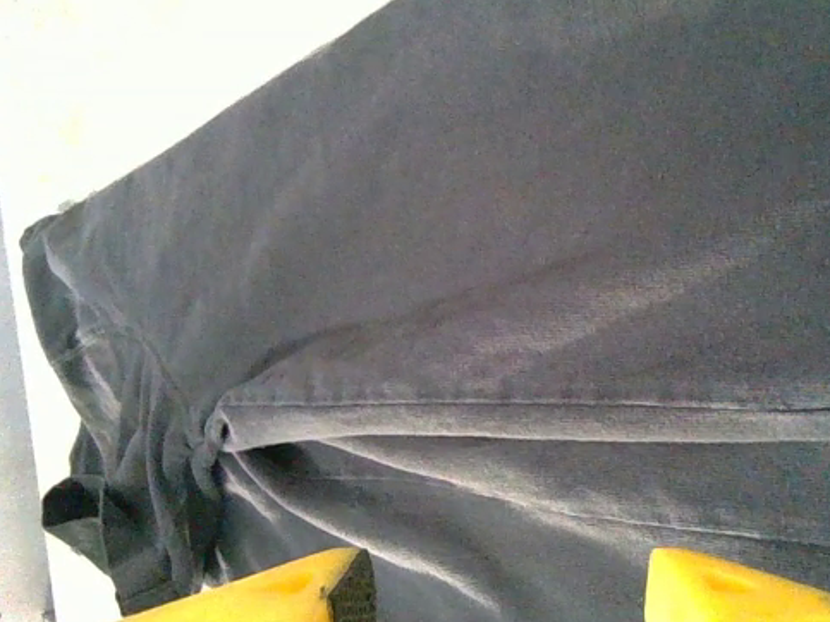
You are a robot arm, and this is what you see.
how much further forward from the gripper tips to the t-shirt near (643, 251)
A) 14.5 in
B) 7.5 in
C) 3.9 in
C)
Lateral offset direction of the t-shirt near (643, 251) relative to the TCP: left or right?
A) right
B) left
A)
